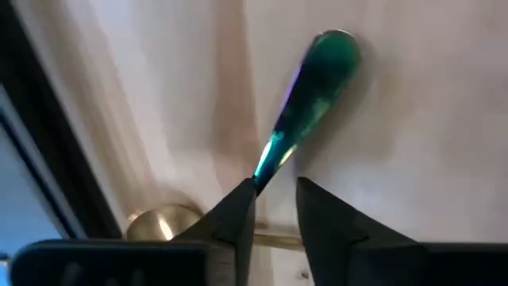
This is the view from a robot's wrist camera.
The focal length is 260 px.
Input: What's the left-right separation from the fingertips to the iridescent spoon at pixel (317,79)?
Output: Right 9 millimetres
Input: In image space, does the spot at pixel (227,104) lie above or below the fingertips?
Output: Above
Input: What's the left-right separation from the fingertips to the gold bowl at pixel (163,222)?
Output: Left 55 millimetres
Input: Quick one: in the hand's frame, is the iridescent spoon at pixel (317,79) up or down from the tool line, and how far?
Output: Up 47 millimetres
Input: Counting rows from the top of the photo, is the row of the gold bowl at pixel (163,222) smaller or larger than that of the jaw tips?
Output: Larger
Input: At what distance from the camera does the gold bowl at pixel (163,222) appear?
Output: 124 millimetres
